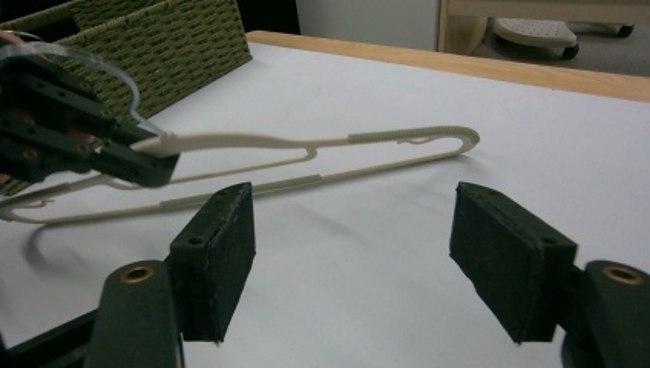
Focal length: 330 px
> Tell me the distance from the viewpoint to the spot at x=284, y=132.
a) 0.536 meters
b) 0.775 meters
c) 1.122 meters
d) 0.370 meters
d
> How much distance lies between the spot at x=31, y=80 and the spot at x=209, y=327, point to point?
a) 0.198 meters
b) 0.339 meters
a
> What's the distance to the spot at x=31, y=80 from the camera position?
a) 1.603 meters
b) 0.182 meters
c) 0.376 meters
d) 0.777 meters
b
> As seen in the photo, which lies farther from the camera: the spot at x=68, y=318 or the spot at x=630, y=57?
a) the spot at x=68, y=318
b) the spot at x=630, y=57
b
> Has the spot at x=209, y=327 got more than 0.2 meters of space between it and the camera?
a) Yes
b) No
b
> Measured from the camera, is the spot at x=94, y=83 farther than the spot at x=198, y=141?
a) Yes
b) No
a
